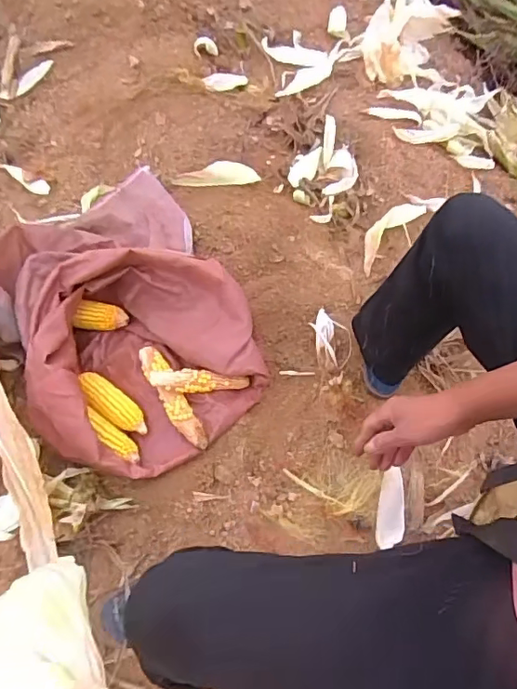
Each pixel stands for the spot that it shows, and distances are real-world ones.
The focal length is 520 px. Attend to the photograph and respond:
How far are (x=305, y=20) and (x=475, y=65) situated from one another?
0.491 meters

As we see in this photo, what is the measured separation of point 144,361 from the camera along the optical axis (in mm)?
948

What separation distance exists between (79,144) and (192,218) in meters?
0.375

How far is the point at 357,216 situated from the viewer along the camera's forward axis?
3.807ft

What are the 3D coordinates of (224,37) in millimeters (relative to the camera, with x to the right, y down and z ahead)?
(-84, -820, 1443)

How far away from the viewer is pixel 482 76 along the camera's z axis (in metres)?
1.398

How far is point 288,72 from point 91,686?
1.386 meters

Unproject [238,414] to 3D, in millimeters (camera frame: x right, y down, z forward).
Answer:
(-32, 125, 932)

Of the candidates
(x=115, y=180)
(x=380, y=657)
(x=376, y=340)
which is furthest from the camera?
(x=115, y=180)

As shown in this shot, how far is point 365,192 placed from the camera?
3.806ft

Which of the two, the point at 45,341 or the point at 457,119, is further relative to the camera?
the point at 457,119

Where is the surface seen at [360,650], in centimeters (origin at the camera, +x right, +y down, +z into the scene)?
(7.8, 23.2, 38.6)

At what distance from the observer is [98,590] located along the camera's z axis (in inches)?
33.22

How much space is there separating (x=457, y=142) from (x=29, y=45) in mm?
1102

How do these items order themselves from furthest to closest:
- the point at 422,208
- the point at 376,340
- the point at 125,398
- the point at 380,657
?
the point at 422,208
the point at 125,398
the point at 376,340
the point at 380,657

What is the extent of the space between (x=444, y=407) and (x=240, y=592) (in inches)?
9.84

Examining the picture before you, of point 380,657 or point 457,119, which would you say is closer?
point 380,657

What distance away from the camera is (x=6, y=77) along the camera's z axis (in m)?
1.400

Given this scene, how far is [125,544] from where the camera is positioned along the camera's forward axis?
87.2 centimetres

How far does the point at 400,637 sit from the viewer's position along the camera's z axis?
386mm

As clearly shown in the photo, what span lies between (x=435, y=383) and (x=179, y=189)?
2.220ft

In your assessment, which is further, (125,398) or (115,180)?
(115,180)

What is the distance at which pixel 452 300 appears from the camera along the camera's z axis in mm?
605
